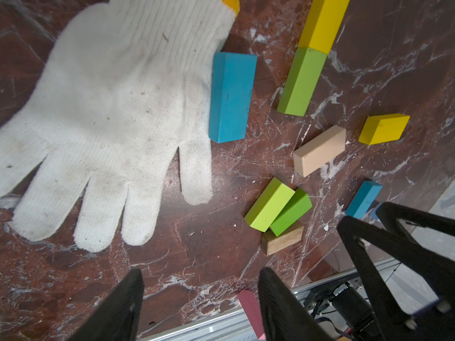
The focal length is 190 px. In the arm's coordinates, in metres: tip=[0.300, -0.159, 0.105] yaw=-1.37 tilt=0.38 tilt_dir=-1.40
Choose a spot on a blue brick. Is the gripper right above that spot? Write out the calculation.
Blue brick: at (230, 97)
Where the gripper would land: (162, 184)
Offset right in the image ≈ 0.054 m
Offset up in the image ≈ 0.068 m
Image right, in the arm's axes = (cos(yaw), sin(yaw)) = (cos(-1.37), sin(-1.37)) = (0.199, -0.980)
Image up, in the arm's axes = (-sin(yaw), cos(yaw)) = (0.980, 0.199)
Move = offset right · image right + offset up · image up = 0.054 · (0.199, -0.980) + 0.068 · (0.980, 0.199) = (0.077, -0.039) m
New position = tip + move = (0.300, -0.159) + (0.077, -0.039) = (0.377, -0.198) m
Distance to move = √(0.077² + (-0.039)²) = 0.086 m
Lined up (within 0.02 m)? 0.086 ≥ 0.02, so no
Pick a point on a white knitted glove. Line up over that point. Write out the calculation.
White knitted glove: at (106, 117)
Where the gripper would land: (162, 184)
Offset right in the image ≈ -0.033 m
Offset up in the image ≈ 0.060 m
Image right, in the arm's axes = (cos(yaw), sin(yaw)) = (cos(-1.37), sin(-1.37)) = (0.199, -0.980)
Image up, in the arm's axes = (-sin(yaw), cos(yaw)) = (0.980, 0.199)
Move = offset right · image right + offset up · image up = -0.033 · (0.199, -0.980) + 0.060 · (0.980, 0.199) = (0.052, 0.044) m
New position = tip + move = (0.300, -0.159) + (0.052, 0.044) = (0.352, -0.115) m
Distance to move = √(0.052² + 0.044²) = 0.068 m
Already lined up (within 0.02 m)? 0.068 ≥ 0.02, so no
